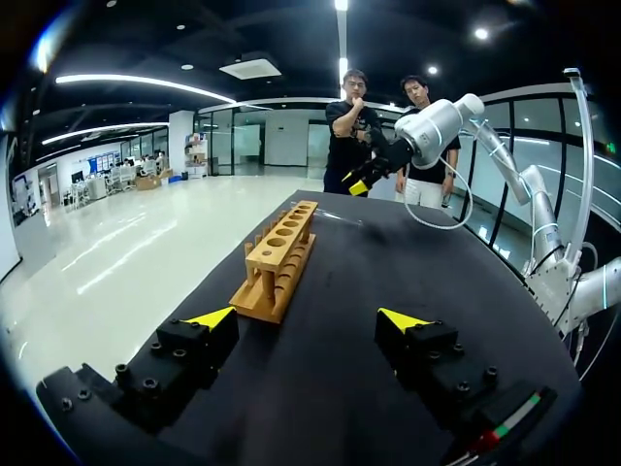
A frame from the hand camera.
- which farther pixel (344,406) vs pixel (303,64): pixel (303,64)
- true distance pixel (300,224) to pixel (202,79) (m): 5.08
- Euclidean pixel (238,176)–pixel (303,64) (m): 3.49
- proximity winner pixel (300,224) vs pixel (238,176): pixel (300,224)
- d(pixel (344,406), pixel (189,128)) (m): 7.46
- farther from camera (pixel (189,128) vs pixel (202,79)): pixel (189,128)
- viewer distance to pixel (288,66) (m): 3.08
